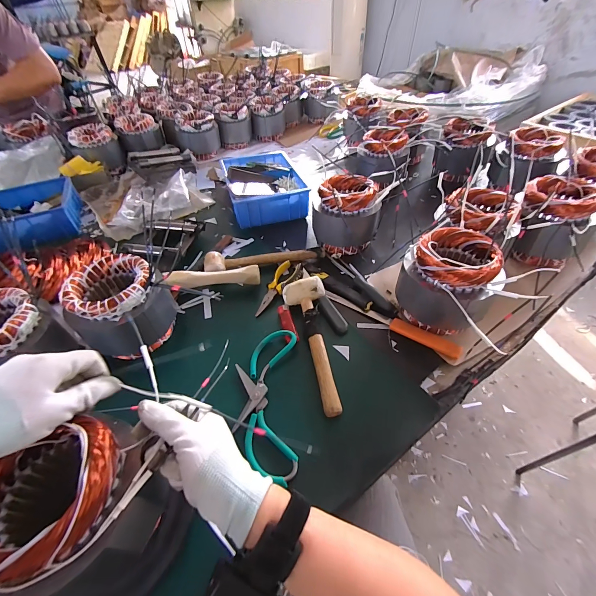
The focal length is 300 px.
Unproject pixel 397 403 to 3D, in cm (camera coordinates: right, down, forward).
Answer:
(14.8, 15.7, 44.1)

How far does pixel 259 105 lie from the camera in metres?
1.19

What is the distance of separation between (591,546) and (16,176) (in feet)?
6.78

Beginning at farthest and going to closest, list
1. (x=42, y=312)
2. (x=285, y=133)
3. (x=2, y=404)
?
(x=285, y=133) → (x=42, y=312) → (x=2, y=404)

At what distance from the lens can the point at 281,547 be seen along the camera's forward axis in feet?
0.82

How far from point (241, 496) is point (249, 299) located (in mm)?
386

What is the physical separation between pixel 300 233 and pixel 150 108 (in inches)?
37.64

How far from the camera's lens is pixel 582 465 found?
1044 mm

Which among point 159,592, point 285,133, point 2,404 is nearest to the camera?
point 2,404

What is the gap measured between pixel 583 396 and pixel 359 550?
1.50 m

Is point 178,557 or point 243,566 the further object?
point 178,557

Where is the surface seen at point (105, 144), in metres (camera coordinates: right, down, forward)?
(-0.633, -0.503, 0.977)

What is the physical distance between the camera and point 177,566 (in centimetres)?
32.6

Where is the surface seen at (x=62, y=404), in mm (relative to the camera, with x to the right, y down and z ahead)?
(-218, 99, 275)

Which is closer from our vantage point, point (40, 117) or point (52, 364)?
point (52, 364)

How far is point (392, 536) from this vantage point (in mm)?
476

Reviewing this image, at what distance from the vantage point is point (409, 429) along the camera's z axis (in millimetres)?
420

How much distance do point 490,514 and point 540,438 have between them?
37.3cm

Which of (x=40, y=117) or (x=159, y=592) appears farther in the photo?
(x=40, y=117)

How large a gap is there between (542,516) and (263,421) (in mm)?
1125

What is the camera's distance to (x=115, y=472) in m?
0.28

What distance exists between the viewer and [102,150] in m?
0.97

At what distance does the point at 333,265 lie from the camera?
678 mm
